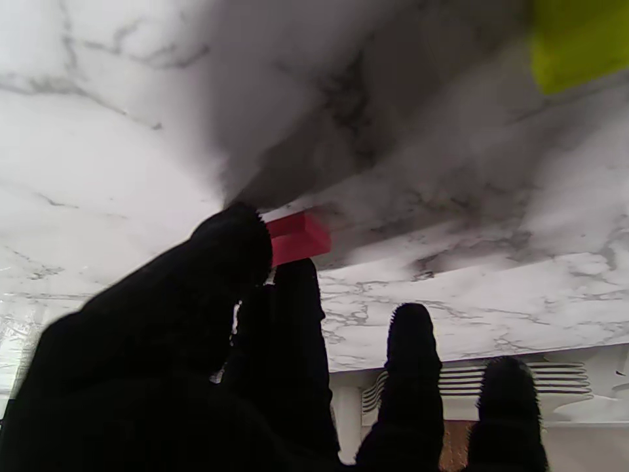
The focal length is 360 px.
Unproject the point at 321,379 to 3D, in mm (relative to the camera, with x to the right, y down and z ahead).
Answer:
(2, 47, 116)

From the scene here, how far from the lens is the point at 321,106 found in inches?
3.00

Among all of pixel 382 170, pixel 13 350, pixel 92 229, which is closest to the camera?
pixel 382 170

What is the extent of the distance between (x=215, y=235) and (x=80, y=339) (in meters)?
0.033

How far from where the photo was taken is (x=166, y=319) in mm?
63

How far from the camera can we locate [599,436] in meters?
0.346

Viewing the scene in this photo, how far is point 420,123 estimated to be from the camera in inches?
3.21

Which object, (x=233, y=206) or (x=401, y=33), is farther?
(x=233, y=206)

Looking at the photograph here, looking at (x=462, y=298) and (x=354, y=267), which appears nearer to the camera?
(x=354, y=267)

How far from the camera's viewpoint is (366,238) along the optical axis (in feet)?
0.427

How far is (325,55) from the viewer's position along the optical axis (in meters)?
0.066

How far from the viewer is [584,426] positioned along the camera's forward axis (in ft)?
1.161

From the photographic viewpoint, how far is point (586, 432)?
13.83 inches

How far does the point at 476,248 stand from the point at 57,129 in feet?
0.455

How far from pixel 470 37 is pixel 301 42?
0.029 m

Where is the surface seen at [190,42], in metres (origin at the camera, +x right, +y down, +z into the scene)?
(-0.021, -0.033, 0.062)

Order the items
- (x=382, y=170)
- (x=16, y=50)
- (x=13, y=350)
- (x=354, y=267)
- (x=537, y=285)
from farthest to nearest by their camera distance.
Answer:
1. (x=13, y=350)
2. (x=537, y=285)
3. (x=354, y=267)
4. (x=382, y=170)
5. (x=16, y=50)

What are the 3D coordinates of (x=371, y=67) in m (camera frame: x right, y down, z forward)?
(0.011, -0.031, 0.068)

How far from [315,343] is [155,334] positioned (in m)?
0.071

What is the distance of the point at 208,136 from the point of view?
0.082m

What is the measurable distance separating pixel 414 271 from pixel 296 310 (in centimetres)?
6.2

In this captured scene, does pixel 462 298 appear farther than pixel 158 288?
Yes
